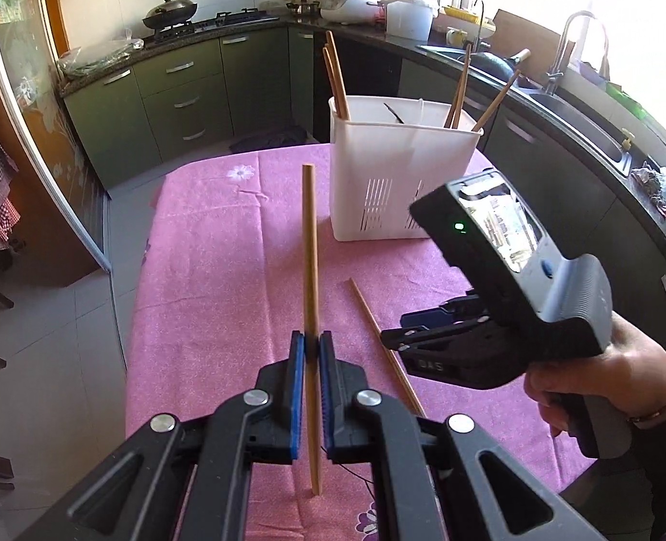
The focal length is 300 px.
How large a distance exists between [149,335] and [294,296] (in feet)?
0.54

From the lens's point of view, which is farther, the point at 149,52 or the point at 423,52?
the point at 149,52

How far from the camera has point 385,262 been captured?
0.34 meters

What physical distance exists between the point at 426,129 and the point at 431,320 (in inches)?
6.45

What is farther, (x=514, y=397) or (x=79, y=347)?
(x=79, y=347)

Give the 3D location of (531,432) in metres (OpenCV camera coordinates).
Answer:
(0.214, 0.168, 0.225)

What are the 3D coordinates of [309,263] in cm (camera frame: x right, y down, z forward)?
(-1.0, -0.3, 13.3)

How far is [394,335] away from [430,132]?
178mm

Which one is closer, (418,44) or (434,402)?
(434,402)

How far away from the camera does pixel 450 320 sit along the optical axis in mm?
226

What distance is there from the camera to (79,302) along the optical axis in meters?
1.01

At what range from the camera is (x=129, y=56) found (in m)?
0.93

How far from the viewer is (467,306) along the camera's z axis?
0.23 meters

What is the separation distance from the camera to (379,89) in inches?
39.83

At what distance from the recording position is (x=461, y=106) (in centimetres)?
25.8

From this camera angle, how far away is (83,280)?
1078 millimetres

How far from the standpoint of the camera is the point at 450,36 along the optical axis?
0.93m

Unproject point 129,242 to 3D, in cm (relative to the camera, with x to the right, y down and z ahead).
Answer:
(-102.4, -14.1, 123.4)

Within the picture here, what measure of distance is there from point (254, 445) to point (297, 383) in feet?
0.09

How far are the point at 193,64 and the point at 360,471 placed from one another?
171.7cm

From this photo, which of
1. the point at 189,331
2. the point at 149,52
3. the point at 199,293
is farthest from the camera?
the point at 149,52

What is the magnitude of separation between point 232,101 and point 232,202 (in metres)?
1.46

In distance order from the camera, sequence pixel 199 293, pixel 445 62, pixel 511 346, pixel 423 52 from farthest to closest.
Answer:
pixel 423 52, pixel 445 62, pixel 199 293, pixel 511 346
